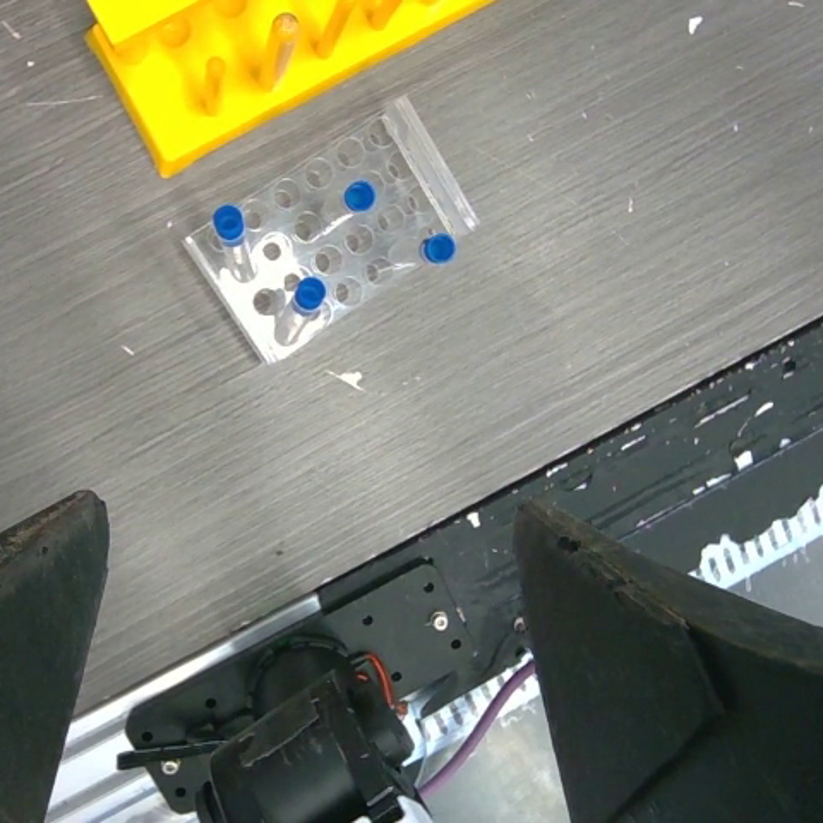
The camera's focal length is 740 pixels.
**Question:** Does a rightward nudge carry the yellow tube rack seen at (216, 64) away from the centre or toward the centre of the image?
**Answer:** toward the centre

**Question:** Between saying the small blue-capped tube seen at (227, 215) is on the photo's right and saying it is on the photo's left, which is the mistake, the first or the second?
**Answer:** the first

